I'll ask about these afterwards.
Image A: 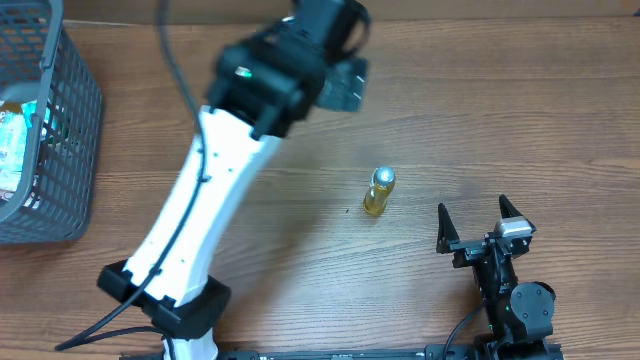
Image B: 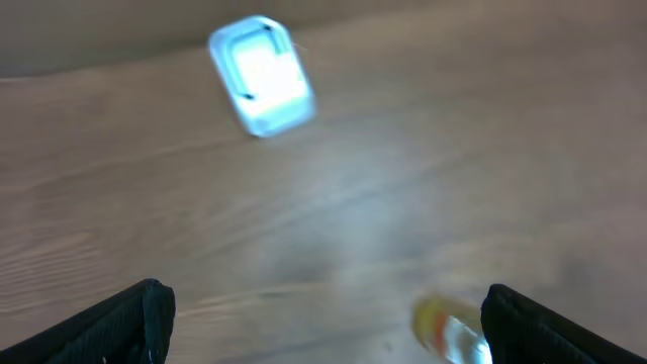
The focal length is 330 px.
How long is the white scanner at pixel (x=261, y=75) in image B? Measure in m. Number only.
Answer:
0.147
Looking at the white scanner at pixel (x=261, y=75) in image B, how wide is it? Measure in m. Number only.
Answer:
0.100
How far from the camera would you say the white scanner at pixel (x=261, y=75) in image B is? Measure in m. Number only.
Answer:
0.409
